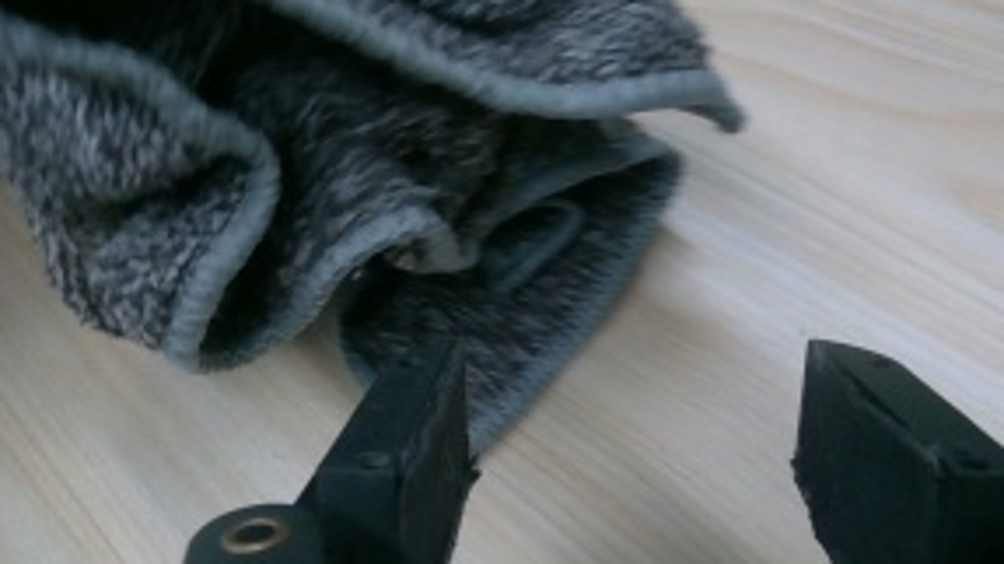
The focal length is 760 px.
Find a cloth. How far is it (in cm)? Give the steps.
Pixel: (355, 120)
Edge pixels: (15, 189), (673, 189)
Size in pixels = 673 − 15 = 658 px
Physical size ≈ 11.6 cm
Distance = focal length × physical size / size in pixels = 760 × 11.6 / 658 = 13.4 cm
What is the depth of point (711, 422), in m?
0.142
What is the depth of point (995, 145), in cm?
15.8
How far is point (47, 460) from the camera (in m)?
0.167
